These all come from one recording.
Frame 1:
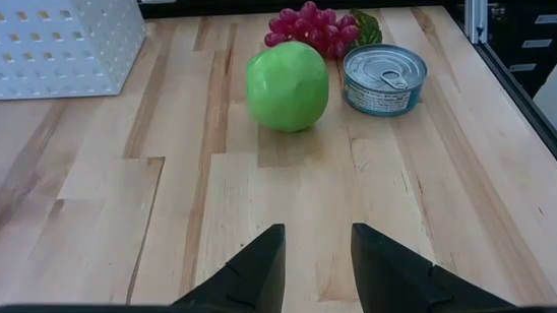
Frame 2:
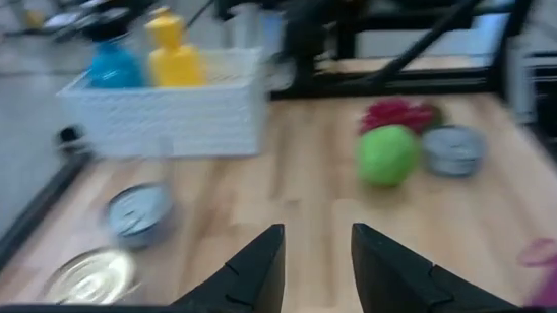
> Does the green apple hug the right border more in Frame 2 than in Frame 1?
yes
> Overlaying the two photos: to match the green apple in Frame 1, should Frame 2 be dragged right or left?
left
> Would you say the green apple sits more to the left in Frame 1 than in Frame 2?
yes
